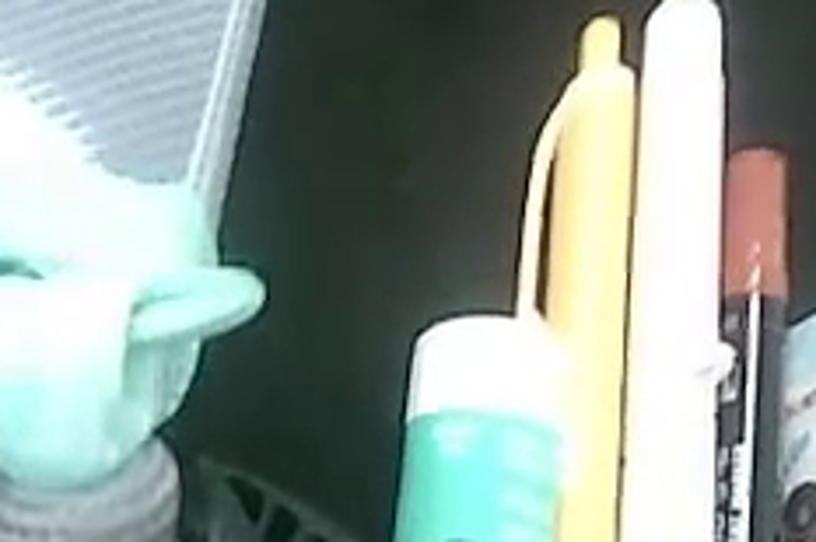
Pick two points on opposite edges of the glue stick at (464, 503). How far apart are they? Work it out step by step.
Actual size ≈ 1.9 cm
Endpoints: (397, 497), (553, 512)
Size in pixels = √((553 − 397)² + (512 − 497)²) = 157 px
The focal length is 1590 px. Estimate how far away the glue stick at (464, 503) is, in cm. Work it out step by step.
Distance = focal length × actual size / size in pixels = 1590 × 1.9 / 157 = 19.2 cm
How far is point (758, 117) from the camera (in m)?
0.253
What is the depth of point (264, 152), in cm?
22.6
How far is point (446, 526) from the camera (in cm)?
18.9
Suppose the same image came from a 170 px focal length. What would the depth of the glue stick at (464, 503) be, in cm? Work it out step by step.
Distance = focal length × actual size / size in pixels = 170 × 1.9 / 157 = 2.1 cm
